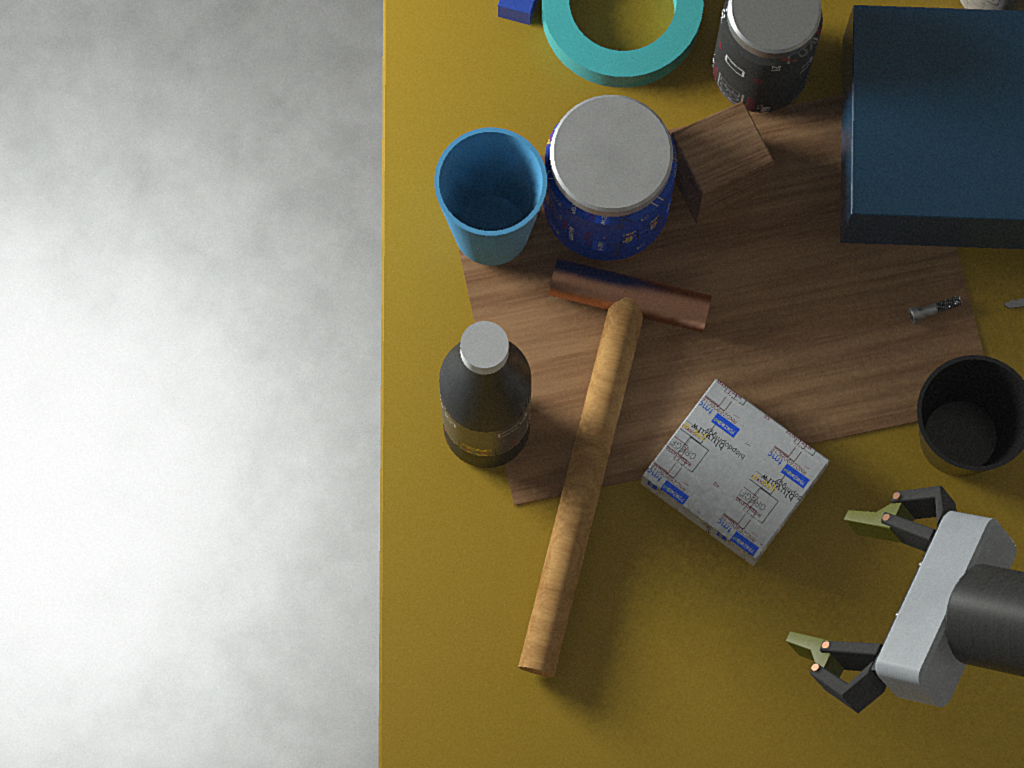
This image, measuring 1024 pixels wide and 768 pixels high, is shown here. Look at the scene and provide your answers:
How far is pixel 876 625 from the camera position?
211.0 cm

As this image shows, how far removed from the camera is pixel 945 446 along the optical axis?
213.2cm

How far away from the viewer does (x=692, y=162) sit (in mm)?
2107

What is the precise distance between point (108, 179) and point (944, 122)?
3.955 feet

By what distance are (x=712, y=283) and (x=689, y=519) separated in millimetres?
168

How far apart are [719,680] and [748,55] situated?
1.389ft

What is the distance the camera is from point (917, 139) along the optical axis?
2.112 meters

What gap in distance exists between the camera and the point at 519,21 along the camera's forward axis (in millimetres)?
2207

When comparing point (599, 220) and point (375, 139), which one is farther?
point (375, 139)

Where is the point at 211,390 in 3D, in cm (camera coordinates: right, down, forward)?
(-29.6, 0.6, 304.7)

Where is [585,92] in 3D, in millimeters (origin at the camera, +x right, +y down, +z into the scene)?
(52, -207, 2197)

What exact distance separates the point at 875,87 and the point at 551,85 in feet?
0.769

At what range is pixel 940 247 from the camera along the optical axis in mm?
2169

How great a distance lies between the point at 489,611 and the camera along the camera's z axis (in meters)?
2.111

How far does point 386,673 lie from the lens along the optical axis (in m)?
2.101

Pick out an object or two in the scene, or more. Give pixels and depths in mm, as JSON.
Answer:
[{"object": "jar", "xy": [609, 177], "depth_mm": 2060}, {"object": "hammer", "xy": [595, 433], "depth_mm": 2112}]

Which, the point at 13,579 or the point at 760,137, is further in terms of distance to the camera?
the point at 13,579
